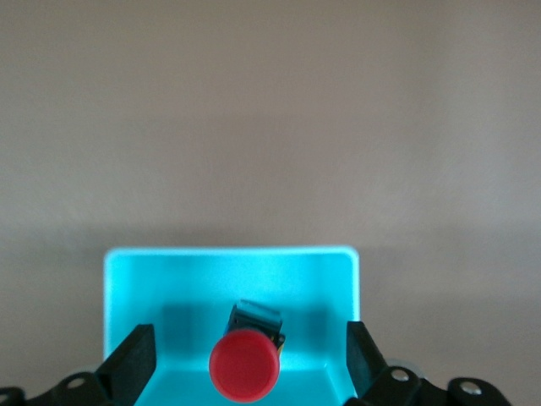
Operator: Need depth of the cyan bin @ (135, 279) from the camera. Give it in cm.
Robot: 21.2
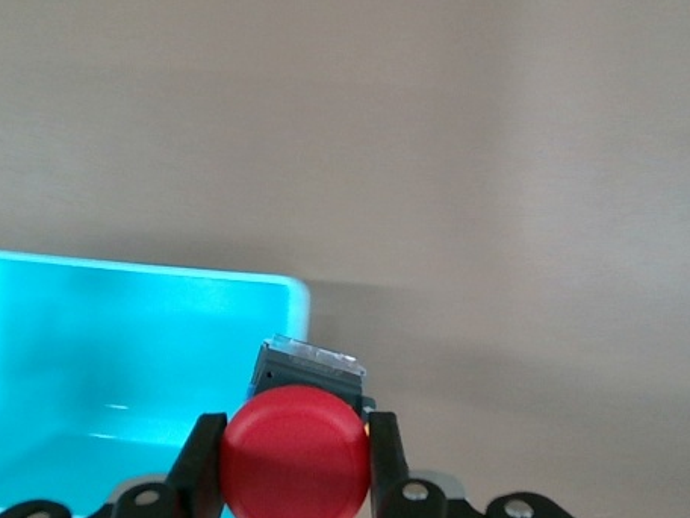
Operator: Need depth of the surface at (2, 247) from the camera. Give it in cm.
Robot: 30.9
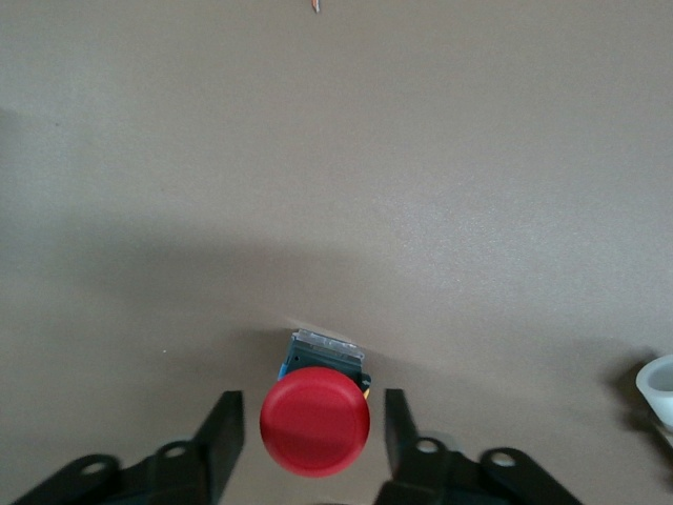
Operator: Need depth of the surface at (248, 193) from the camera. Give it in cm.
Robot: 21.1
